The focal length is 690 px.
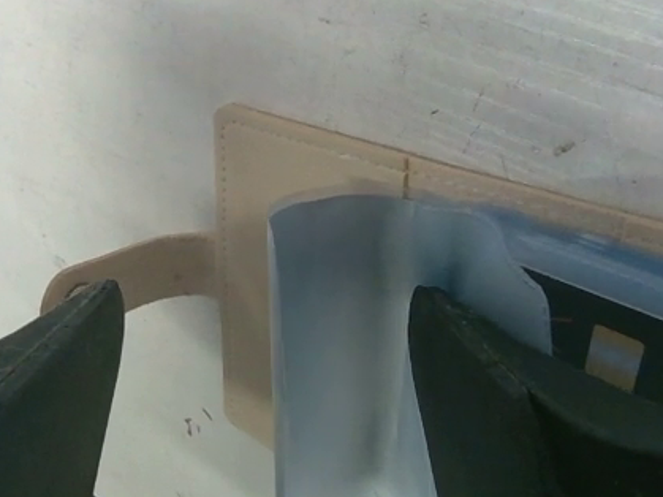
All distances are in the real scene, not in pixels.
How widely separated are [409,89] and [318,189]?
0.120ft

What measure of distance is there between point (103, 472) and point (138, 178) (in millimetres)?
174

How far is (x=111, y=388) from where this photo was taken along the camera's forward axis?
136 mm

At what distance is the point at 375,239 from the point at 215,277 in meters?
0.07

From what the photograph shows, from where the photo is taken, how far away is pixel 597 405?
8.3 cm

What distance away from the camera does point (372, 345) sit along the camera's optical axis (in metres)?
0.16

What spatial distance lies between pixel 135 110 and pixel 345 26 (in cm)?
8.3

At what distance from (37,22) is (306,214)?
13.3cm

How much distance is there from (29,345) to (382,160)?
83 millimetres

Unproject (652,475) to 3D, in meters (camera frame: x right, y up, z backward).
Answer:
(0.026, -0.018, -0.058)

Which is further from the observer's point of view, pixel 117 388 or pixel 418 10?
pixel 117 388

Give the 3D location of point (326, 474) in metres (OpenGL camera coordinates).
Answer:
(-0.002, -0.056, -0.174)

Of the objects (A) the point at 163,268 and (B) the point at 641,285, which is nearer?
(B) the point at 641,285

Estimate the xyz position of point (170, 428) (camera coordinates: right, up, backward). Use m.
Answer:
(-0.062, -0.068, -0.262)

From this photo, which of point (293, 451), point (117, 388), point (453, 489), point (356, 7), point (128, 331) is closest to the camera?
point (453, 489)

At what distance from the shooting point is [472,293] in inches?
5.61

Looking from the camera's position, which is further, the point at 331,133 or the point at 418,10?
the point at 331,133

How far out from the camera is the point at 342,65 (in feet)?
0.48

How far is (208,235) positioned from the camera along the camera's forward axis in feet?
0.66

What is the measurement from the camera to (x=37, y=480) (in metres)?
0.09

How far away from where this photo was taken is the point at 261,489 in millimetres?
236

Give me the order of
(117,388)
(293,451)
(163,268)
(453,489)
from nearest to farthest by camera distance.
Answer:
1. (453,489)
2. (293,451)
3. (163,268)
4. (117,388)

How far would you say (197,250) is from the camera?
0.20m
